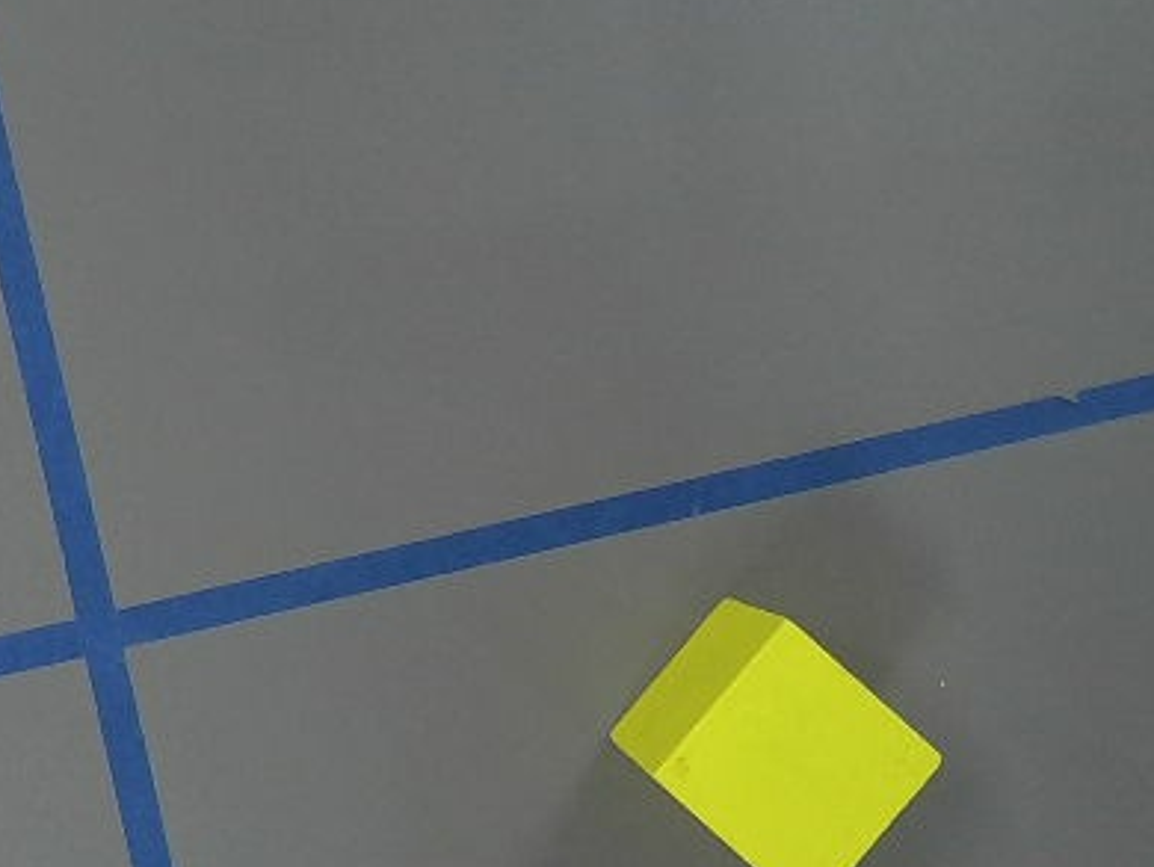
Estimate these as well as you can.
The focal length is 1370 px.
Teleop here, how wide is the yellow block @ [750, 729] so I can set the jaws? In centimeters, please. 6.5
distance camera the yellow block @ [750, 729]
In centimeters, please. 31.7
